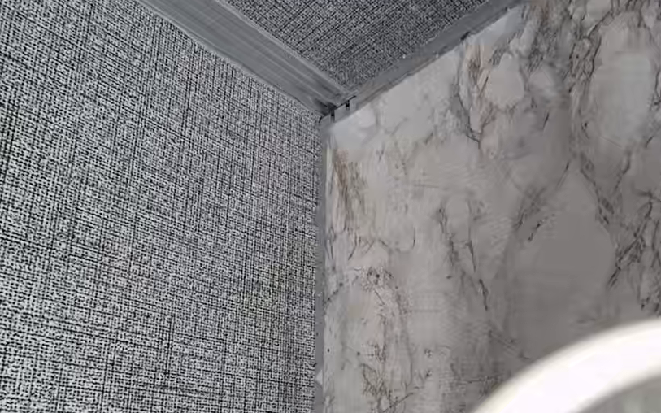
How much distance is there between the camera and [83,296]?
509 millimetres

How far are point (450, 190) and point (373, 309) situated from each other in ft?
0.47

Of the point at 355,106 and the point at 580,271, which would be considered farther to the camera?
the point at 355,106

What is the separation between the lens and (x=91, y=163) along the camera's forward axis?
0.56m

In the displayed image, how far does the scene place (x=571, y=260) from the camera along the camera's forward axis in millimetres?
458

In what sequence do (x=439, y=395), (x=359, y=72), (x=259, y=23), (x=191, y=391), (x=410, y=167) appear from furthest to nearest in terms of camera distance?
(x=359, y=72), (x=259, y=23), (x=410, y=167), (x=191, y=391), (x=439, y=395)

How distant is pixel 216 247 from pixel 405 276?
21.6 centimetres

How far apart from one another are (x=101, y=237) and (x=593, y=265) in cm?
44.8

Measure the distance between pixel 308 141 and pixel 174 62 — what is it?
0.20 meters

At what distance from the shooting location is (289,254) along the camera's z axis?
69.7 centimetres

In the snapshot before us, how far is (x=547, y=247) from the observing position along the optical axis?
0.48m

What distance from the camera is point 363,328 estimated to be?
1.950ft

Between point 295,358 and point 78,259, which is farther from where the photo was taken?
point 295,358

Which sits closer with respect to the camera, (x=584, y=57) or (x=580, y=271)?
(x=580, y=271)

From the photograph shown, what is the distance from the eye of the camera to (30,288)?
0.48m

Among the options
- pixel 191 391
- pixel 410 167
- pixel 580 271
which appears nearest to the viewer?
pixel 580 271

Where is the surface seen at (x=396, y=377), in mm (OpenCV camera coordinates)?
(68, 165, 539)

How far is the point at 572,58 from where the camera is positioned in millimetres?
527

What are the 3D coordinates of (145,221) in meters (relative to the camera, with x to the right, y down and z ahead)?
(-0.193, 0.018, 0.577)

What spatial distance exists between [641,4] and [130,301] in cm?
52.1

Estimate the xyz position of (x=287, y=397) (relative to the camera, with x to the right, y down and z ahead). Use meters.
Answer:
(-0.051, 0.215, 0.627)

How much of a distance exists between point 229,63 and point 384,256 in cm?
30.6

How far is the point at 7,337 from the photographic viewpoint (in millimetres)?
454
